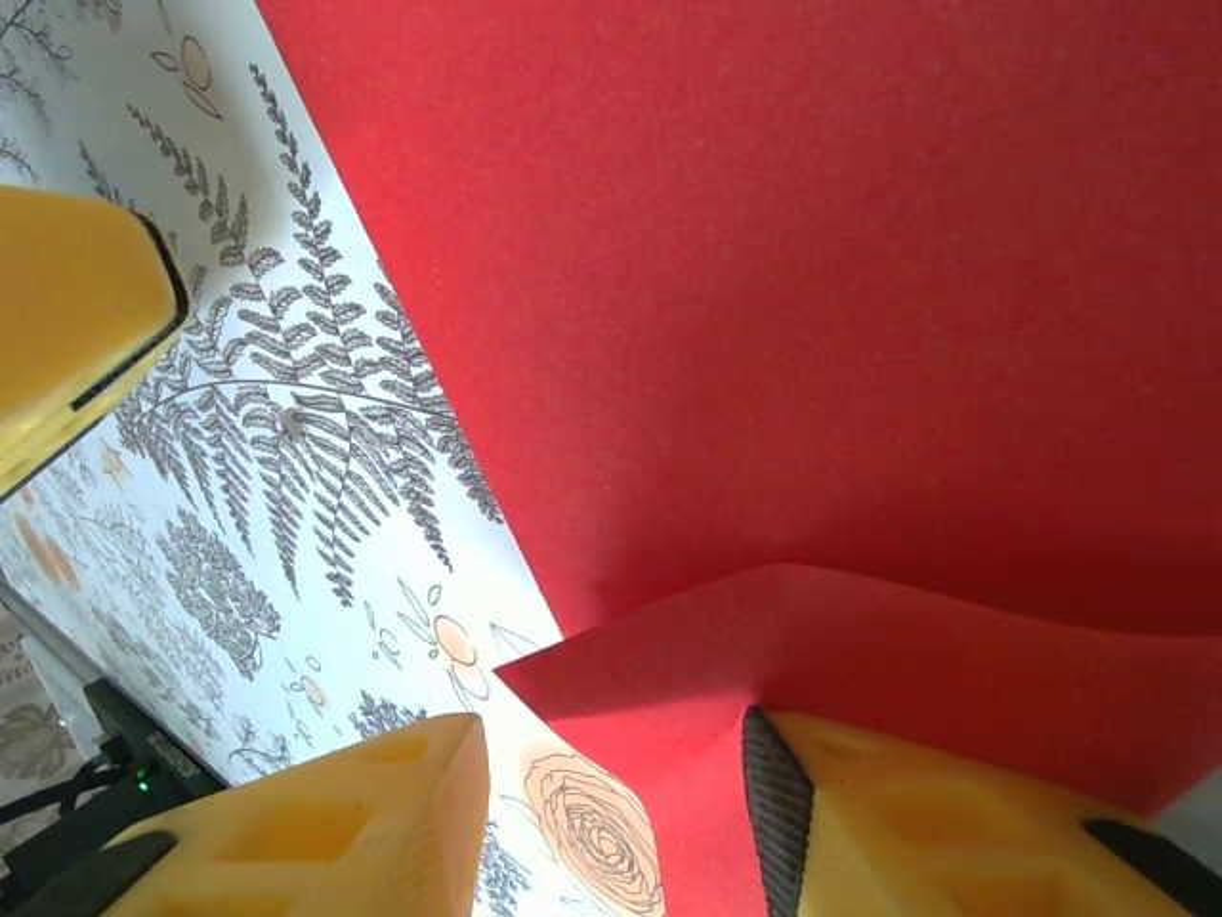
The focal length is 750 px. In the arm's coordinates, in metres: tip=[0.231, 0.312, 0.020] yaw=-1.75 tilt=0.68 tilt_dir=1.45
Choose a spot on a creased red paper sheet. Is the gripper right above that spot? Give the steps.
Creased red paper sheet: pixel (1110, 715)
Spot straight below the gripper: (637, 730)
Gap right in the image ≈ 0.045 m
Gap up in the image ≈ 0.026 m
Image right, in the arm's axes = (cos(yaw), sin(yaw)) = (cos(-1.75), sin(-1.75)) = (-0.178, -0.984)
Image up, in the arm's axes = (-sin(yaw), cos(yaw)) = (0.984, -0.178)
Move = gap right × image right + gap up × image up = 0.045 × (-0.178, -0.984) + 0.026 × (0.984, -0.178) = (0.018, -0.049) m
Goal = tip + move = (0.231, 0.312) + (0.018, -0.049) = (0.249, 0.263) m
Distance to move = √(0.018² + (-0.049)²) = 0.052 m
Lined up (within 0.02 m)? 0.052 ≥ 0.02, so no
